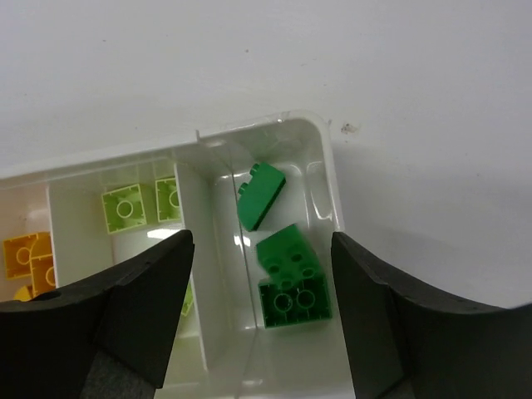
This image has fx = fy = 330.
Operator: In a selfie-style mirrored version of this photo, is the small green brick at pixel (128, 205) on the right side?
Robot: yes
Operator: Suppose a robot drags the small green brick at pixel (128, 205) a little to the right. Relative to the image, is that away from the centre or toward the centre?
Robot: toward the centre
